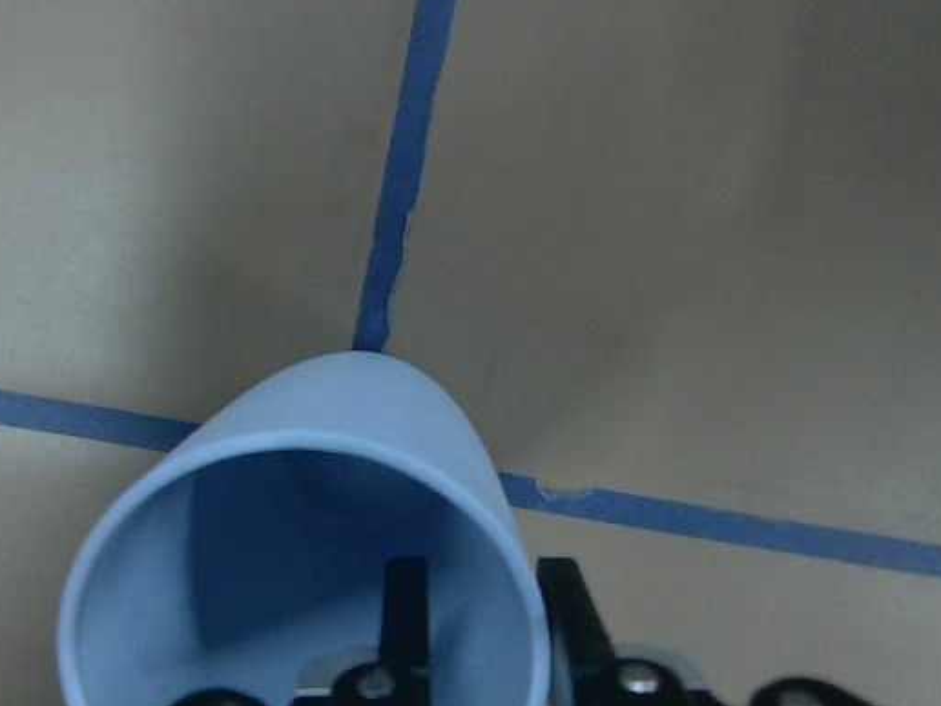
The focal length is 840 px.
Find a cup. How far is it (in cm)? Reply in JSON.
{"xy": [230, 573], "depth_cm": 19.9}
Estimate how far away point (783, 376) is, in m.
0.25
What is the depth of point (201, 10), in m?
0.23
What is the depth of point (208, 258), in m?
0.24
